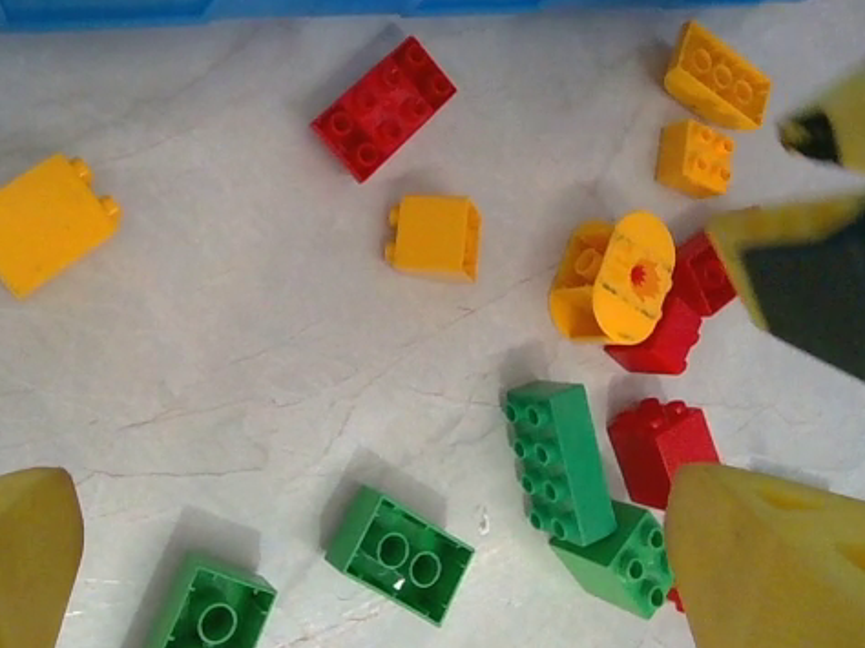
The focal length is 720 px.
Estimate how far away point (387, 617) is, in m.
0.287
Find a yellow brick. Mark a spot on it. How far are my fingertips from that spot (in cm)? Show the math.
Where the fingertips would meet: pixel (371, 505), depth ≈ 9.3 cm
Yellow brick: pixel (39, 223), depth ≈ 22.7 cm
Forward = object depth - fingertip depth = 22.7 - 9.3 = 13.4 cm
Right of the fingertips ≈ -10.5 cm
Down from the fingertips ≈ -3.9 cm
Distance = sqrt(forward^2 + right^2 + down^2) = sqrt(13.4^2 + (-10.5)^2 + (-3.9)^2) = 17.5 cm
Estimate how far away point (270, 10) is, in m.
0.268
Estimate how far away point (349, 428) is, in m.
0.292
